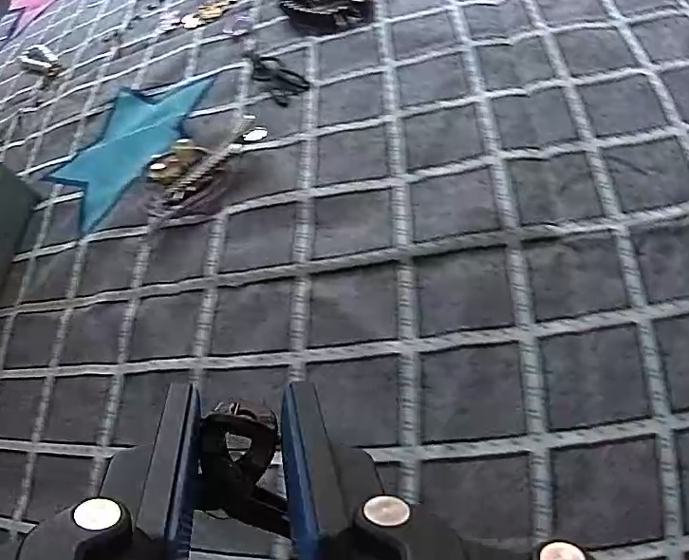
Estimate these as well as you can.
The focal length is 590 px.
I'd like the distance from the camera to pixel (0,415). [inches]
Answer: about 9.9 in
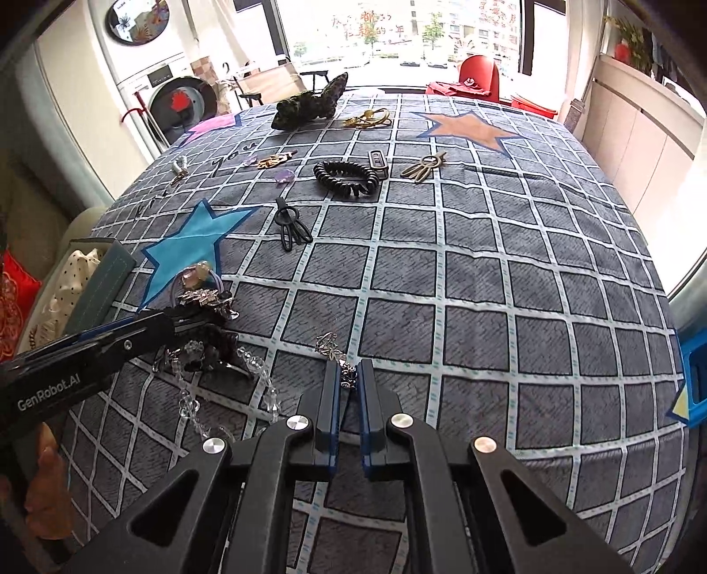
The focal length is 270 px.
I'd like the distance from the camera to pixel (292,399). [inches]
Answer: about 5.0 in
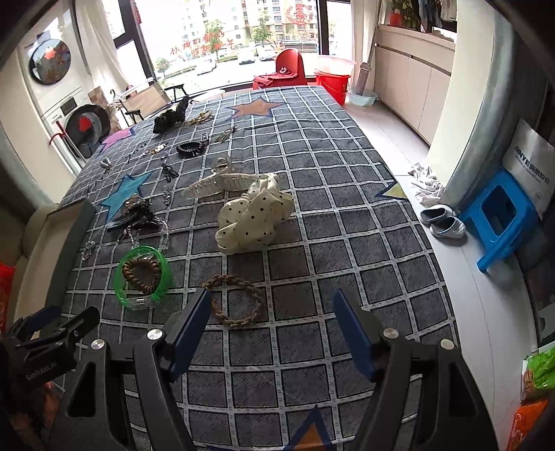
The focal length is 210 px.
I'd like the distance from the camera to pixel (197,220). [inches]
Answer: about 9.9 in
